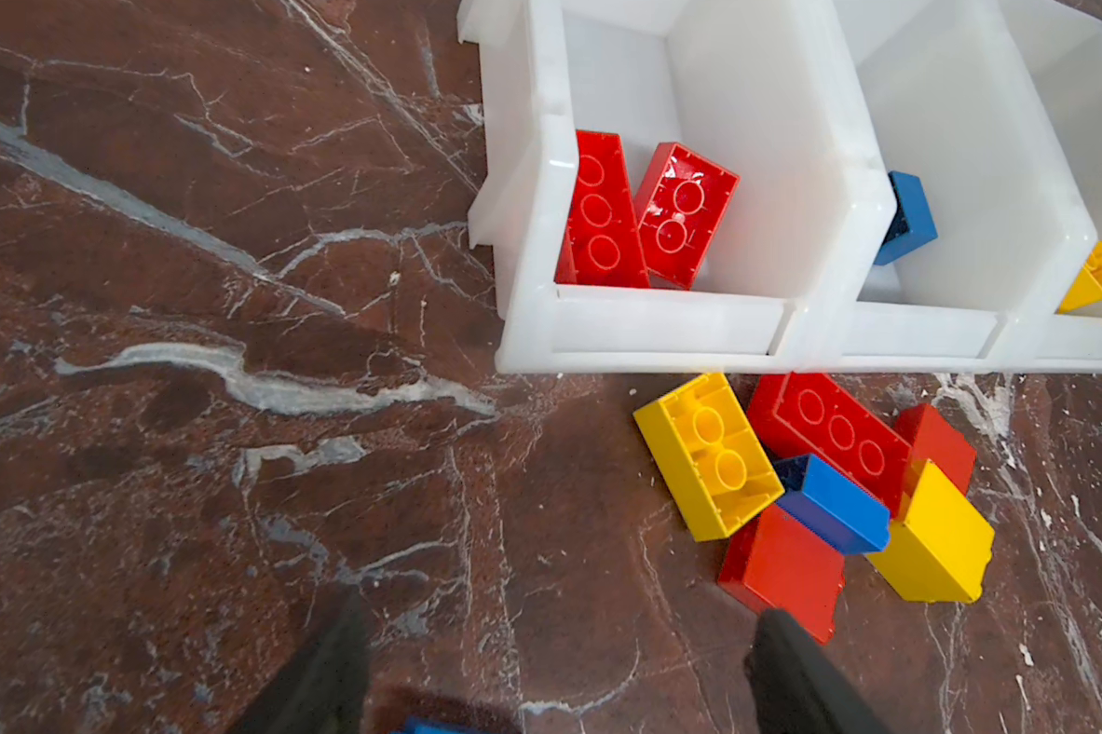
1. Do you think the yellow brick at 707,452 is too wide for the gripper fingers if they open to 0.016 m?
Yep.
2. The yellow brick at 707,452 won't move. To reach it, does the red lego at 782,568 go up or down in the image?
Up.
